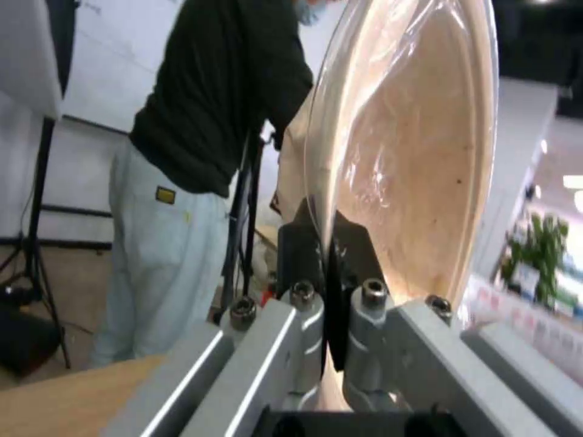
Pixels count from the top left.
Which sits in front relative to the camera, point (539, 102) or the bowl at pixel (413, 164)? bowl at pixel (413, 164)
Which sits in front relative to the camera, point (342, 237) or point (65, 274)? point (342, 237)
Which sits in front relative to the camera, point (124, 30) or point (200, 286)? point (200, 286)
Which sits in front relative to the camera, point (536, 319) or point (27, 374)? point (536, 319)
